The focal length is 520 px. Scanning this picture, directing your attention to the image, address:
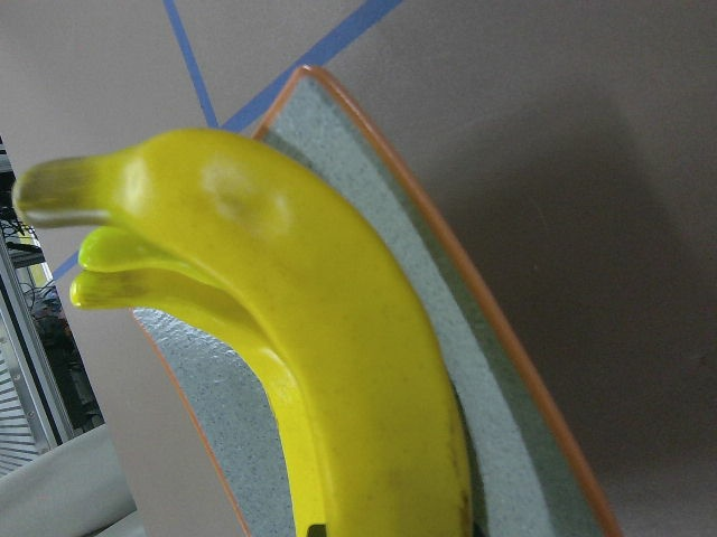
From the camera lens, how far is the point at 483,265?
211 millimetres

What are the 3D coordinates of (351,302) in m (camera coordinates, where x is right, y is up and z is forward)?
(-0.002, -0.007, 0.112)

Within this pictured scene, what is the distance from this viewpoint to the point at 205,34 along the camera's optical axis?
29.4 centimetres

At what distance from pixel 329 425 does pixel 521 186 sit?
0.405 feet

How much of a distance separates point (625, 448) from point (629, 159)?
0.105m

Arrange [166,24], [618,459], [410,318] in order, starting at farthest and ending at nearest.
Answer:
[166,24], [618,459], [410,318]

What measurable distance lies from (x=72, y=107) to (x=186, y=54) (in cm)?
19.1

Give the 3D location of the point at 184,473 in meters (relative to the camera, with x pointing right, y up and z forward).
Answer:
(-0.159, -0.185, 0.474)

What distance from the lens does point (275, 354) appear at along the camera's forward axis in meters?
0.219

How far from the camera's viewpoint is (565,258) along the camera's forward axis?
0.617 feet

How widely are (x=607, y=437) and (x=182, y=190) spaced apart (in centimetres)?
17.4

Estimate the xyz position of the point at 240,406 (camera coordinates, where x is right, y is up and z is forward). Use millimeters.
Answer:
(-64, -74, 282)

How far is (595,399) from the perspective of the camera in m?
0.194

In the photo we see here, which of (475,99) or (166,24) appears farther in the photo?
(166,24)

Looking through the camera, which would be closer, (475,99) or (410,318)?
(410,318)

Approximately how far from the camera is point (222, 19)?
0.281 meters

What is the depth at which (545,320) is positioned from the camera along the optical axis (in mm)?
199

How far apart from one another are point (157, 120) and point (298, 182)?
278 mm

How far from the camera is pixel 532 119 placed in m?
0.183

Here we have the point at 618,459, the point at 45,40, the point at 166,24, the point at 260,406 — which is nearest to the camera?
the point at 618,459

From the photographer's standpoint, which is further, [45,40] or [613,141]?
[45,40]

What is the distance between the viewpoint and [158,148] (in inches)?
4.96

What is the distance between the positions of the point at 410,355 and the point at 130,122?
34.5 cm
